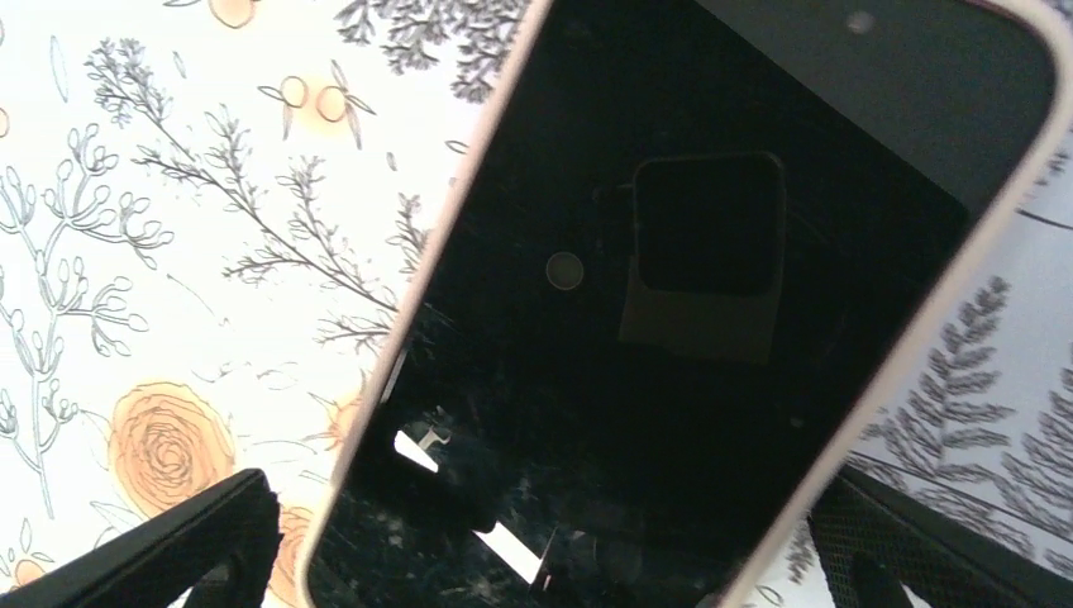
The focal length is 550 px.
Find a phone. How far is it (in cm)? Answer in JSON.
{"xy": [743, 184], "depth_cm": 8.3}
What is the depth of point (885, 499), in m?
0.077
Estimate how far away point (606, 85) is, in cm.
8.5
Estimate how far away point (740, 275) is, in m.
0.085
